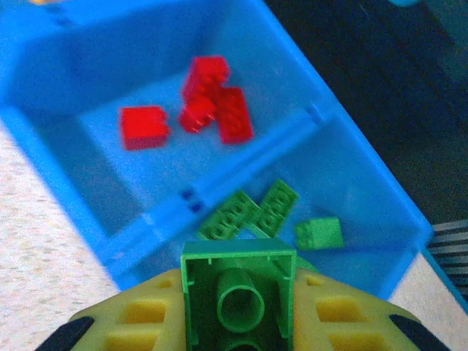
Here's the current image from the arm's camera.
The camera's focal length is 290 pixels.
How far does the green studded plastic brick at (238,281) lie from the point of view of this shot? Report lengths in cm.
Looks like 7.3cm.

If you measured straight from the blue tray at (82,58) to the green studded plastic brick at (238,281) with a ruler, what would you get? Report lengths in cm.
My estimate is 22.9cm.

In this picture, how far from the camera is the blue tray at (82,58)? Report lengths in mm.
That's 224mm.

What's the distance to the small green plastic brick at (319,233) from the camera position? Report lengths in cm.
Depth: 30.4cm.

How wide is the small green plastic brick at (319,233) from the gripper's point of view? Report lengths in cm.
About 3.1cm, judging by the image.

